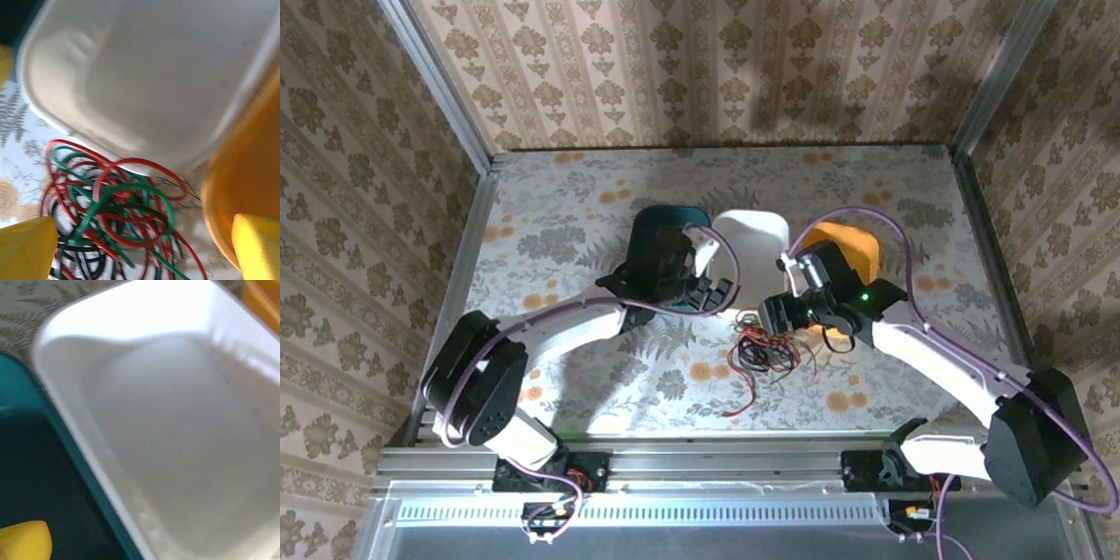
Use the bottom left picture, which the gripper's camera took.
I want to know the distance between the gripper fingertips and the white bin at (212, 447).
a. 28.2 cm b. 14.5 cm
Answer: b
